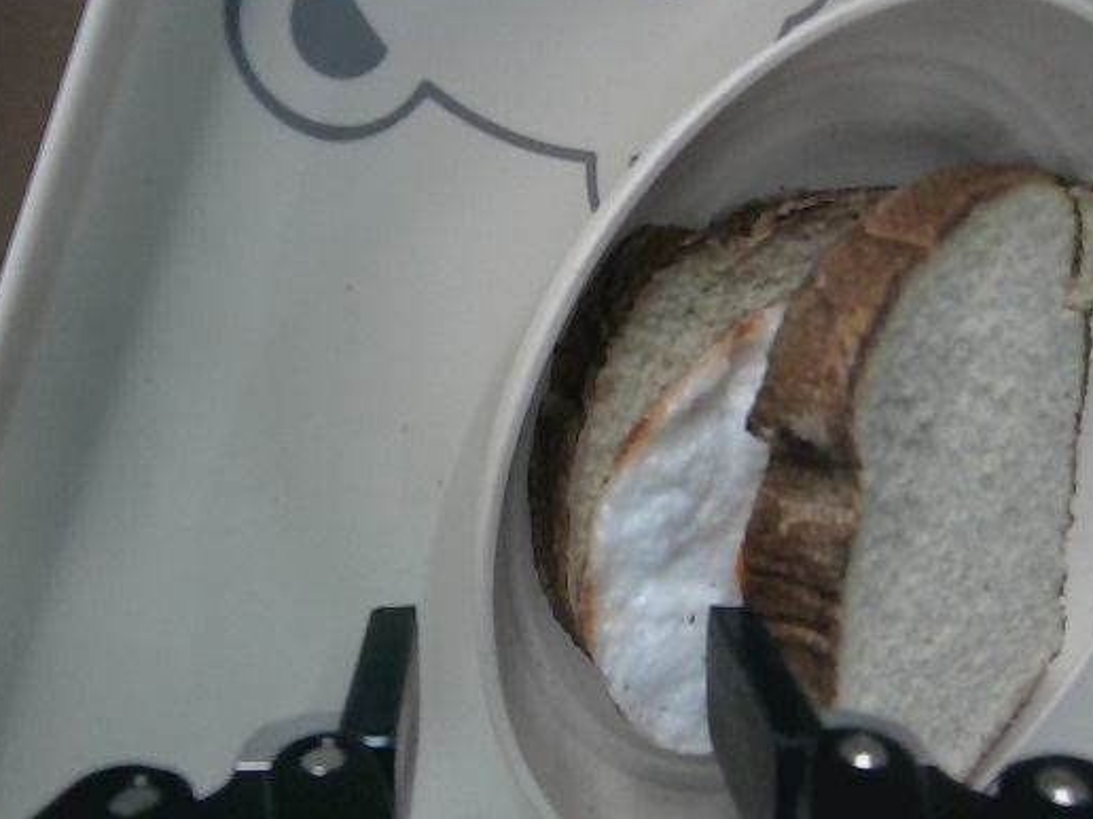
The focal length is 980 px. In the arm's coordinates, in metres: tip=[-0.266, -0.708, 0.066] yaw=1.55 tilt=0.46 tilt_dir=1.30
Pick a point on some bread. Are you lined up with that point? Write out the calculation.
Bread: pixel (918, 407)
Spot straight below the gripper: (435, 538)
Offset right in the picture ≈ 0.089 m
Offset up in the picture ≈ 0.027 m
Picture right, in the arm's axes = (cos(yaw), sin(yaw)) = (cos(1.55), sin(1.55)) = (0.021, 1.000)
Picture up, in the arm's axes = (-sin(yaw), cos(yaw)) = (-1.000, 0.021)
Move = offset right × picture right + offset up × picture up = 0.089 × (0.021, 1.000) + 0.027 × (-1.000, 0.021) = (-0.025, 0.090) m
Target = tip + move = (-0.266, -0.708) + (-0.025, 0.090) = (-0.291, -0.618) m
Length of the move = √((-0.025)² + 0.090²) = 0.093 m
Lined up (within 0.02 m)? 0.093 ≥ 0.02, so no
